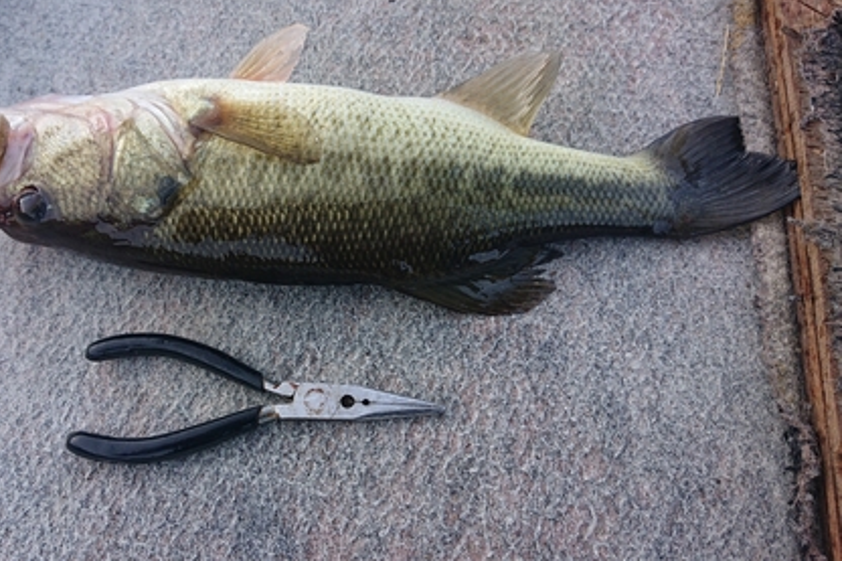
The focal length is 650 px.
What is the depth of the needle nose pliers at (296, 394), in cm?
26.3
